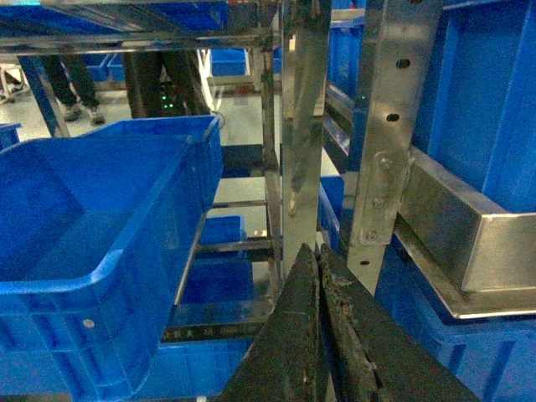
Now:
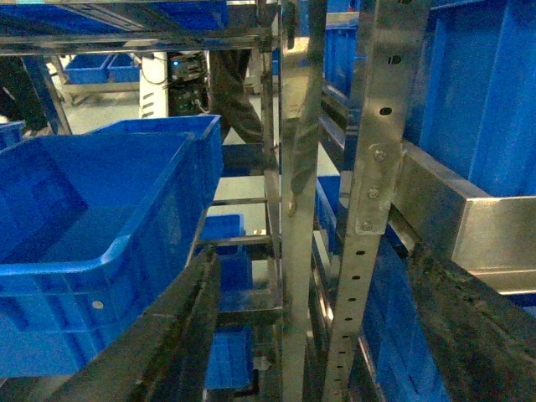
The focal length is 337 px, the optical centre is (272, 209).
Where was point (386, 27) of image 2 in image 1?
[394, 28]
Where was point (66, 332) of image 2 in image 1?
[56, 351]
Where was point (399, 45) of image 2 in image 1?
[408, 48]
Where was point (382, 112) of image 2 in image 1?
[389, 118]
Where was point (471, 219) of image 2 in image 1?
[485, 236]
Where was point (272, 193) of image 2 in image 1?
[273, 195]
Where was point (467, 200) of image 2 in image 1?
[482, 217]
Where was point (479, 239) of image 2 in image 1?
[494, 257]
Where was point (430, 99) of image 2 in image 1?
[440, 104]
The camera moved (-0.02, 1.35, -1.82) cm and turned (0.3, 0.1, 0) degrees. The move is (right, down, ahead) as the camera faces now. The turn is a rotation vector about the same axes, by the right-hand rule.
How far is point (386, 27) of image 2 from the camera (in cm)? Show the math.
Same point in image 1: (394, 28)
Lens distortion: small
Without the rotation = (394, 28) rotated by (-0.3, -0.1, 0) degrees = (393, 30)
Parallax in x = 393 - 386 = 7 px, too small to triangulate
Estimated depth ≈ 29.5 cm
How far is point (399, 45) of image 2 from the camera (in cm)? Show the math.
Same point in image 1: (408, 48)
Lens distortion: small
Without the rotation = (408, 48) rotated by (-0.3, -0.1, 0) degrees = (407, 50)
Parallax in x = 407 - 399 = 8 px, too small to triangulate
Estimated depth ≈ 30.2 cm
